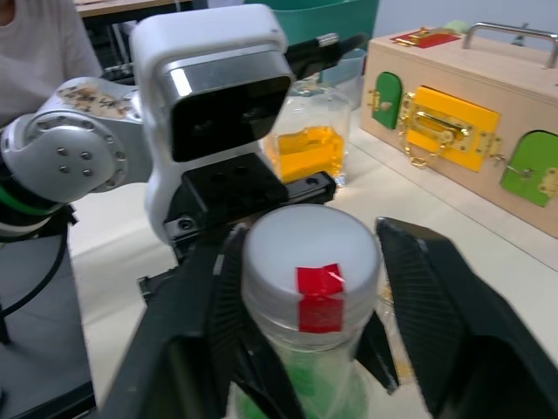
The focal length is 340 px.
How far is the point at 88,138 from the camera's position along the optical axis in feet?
0.596

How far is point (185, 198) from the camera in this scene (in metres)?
0.146

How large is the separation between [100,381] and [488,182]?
422mm

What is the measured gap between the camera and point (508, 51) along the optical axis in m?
0.400

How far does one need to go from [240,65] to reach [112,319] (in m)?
0.269

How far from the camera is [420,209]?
15.28 inches

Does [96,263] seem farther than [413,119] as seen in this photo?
No

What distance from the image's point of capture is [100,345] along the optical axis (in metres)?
0.271

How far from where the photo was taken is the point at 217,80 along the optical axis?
9.6cm

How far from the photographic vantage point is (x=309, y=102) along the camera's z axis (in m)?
0.356

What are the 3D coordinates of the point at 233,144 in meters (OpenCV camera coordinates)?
(-0.018, -0.025, 0.138)

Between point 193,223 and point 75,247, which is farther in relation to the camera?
point 75,247

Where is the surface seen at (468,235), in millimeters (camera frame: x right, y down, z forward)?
(196, 30, 352)

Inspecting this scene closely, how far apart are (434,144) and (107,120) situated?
37.1cm

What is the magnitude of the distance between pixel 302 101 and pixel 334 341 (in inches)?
11.94

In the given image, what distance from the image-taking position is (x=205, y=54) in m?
0.098

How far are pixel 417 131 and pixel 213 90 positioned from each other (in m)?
0.398

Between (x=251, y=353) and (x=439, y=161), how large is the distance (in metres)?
0.403

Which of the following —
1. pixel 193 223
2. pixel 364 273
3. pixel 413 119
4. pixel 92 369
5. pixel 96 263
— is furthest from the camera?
pixel 413 119

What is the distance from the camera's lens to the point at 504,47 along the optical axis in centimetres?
41.1

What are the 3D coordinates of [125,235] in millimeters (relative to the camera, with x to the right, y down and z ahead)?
(-167, 32, 369)

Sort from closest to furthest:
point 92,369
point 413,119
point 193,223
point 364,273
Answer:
1. point 364,273
2. point 193,223
3. point 92,369
4. point 413,119
